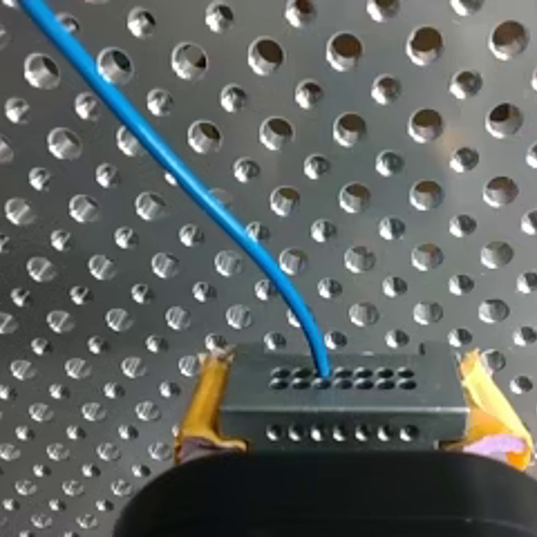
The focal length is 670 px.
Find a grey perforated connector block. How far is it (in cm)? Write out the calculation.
Position in the image: (388, 406)
Edge pixels: (224, 397), (464, 397)
Span in the image = 464 - 224 = 240 px
Real span ≈ 4.0 cm
Depth = focal length · real span / span in the image = 670 · 4.0 / 240 = 11.2 cm
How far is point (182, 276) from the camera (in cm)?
21.1
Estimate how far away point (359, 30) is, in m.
0.167
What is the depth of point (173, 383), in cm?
23.6
